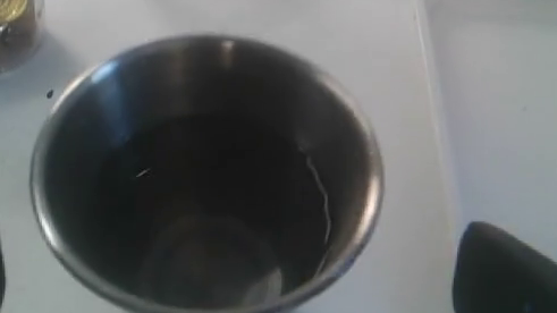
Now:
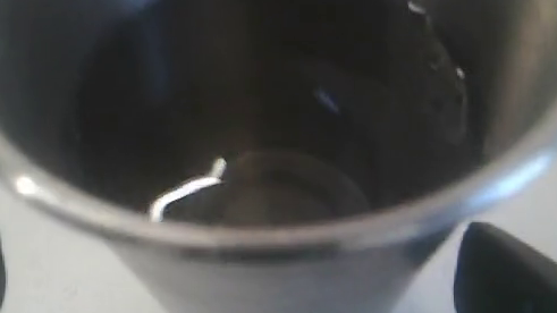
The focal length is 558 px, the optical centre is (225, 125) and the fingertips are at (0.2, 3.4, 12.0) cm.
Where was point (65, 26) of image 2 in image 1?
[85, 158]
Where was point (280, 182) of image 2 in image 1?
[215, 236]
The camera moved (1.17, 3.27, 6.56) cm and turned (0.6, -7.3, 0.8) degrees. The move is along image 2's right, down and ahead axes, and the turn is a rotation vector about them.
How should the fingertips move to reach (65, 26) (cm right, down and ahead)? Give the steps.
Match in image 1: (85, 158)
Lens distortion: small
With the camera's turn undone = (85, 158) rotated by (-0.6, 7.3, -0.8) degrees = (159, 164)
Shift in y = 164 - 26 = 138 px
Pixels from centre = 164 - 125 = 39 px
Depth = (focal length * move down - pixels from centre * move ahead) / shift = (558 * 3.27 - 39 * 6.56) / 138 = (1824.66 - 255.84) / 138 = 1568.82 / 138 = 11.4 cm
Right of the camera = (x - centre x) * depth / focal length = (65 - 225) * 11.4 / 558 = -3.3 cm
Down from the camera = (y - centre y) * depth / focal length = (26 - 125) * 11.4 / 558 = -2.0 cm
From the fingertips = (right, down, depth) - fingertips = (-3.3, -2.0, 11.4) - (0.2, 3.4, 12.0) = (-3.5, -5.4, -0.6) cm
Between the fingers? no
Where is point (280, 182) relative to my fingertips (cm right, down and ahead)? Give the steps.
Match in image 1: (215, 236)
Lens distortion: small
With the camera's turn undone = (215, 236) rotated by (-0.6, 7.3, -0.8) degrees = (288, 242)
Shift in y = 242 - 182 = 60 px
Pixels from centre = 242 - 125 = 117 px
Depth = (focal length * move down - pixels from centre * move ahead) / shift = (558 * 3.27 - 117 * 6.56) / 60 = (1824.66 - 767.52) / 60 = 1057.14 / 60 = 17.6 cm
Right of the camera = (x - centre x) * depth / focal length = (280 - 225) * 17.6 / 558 = 1.7 cm
Down from the camera = (y - centre y) * depth / focal length = (182 - 125) * 17.6 / 558 = 1.8 cm
From the fingertips = (right, down, depth) - fingertips = (1.7, 1.8, 17.6) - (0.2, 3.4, 12.0) = (1.5, -1.6, 5.6) cm
Between the fingers? no
